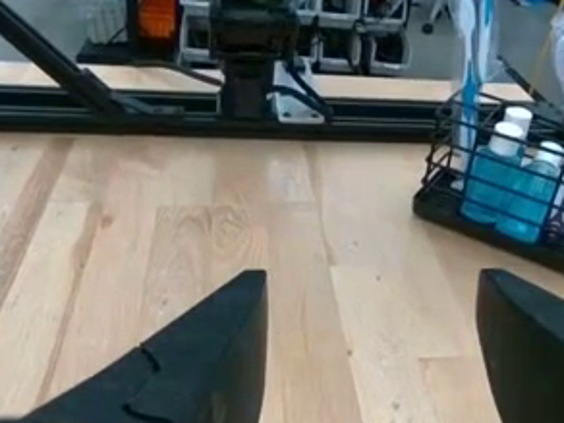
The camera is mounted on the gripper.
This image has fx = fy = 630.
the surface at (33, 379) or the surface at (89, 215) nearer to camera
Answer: The surface at (33, 379)
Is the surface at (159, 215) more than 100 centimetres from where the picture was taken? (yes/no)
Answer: No
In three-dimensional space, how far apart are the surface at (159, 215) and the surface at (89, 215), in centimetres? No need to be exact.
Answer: 6 centimetres
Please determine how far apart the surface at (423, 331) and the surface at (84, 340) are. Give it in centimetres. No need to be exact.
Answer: 23 centimetres
